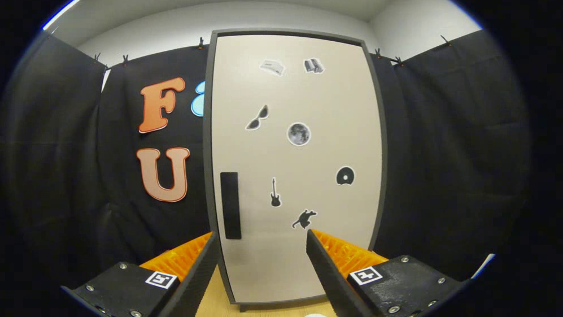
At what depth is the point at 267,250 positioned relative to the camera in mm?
332

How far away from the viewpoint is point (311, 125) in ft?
1.10

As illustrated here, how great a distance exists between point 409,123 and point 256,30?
109.4 cm

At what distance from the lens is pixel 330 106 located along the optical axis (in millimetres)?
339

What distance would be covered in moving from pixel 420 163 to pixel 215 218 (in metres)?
1.14

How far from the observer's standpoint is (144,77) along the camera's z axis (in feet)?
2.51

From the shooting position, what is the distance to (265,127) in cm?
32.3

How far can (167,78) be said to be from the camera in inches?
31.12

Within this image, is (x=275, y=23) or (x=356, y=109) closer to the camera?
(x=356, y=109)

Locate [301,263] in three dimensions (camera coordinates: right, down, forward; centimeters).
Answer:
(5.0, 26.3, 34.4)

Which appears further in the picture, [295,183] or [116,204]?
[116,204]

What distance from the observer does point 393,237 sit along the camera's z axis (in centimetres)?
96.2

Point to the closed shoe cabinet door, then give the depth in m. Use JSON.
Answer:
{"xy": [295, 166], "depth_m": 0.331}

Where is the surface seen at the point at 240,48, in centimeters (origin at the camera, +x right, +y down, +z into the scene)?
(-7.8, -26.3, 31.6)

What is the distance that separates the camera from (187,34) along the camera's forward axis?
1.01m

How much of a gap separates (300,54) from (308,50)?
2.4 cm

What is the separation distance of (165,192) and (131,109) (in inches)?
22.57

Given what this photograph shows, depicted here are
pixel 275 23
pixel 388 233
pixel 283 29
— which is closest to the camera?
pixel 283 29
